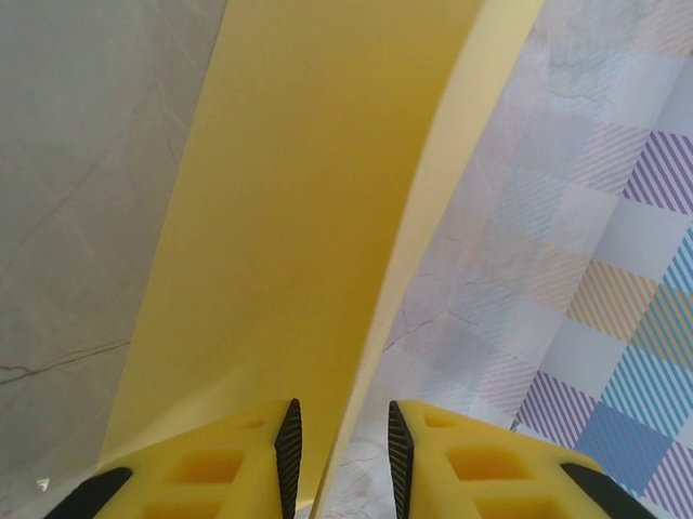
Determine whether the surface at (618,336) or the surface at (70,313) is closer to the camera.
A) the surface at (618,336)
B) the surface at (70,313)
B
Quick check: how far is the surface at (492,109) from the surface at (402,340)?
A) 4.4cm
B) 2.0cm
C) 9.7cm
C
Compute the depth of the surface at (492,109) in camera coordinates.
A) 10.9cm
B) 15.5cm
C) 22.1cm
B
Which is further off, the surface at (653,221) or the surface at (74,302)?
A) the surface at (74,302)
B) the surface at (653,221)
B
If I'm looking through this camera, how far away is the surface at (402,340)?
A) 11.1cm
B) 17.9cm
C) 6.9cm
B
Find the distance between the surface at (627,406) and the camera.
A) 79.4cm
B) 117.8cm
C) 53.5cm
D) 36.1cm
C
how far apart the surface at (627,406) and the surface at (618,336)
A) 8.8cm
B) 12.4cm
A
